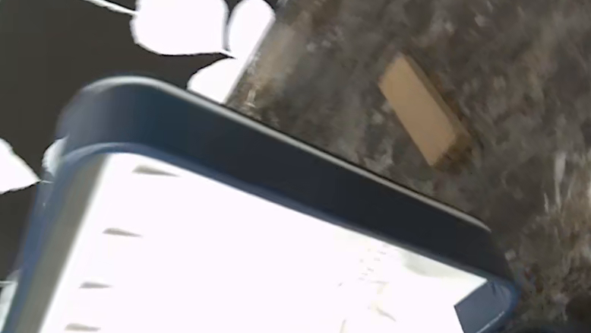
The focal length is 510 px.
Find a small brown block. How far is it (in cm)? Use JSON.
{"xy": [426, 119], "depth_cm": 30.2}
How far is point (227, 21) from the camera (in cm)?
48.0
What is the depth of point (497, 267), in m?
0.189
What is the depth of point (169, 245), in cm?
16.4
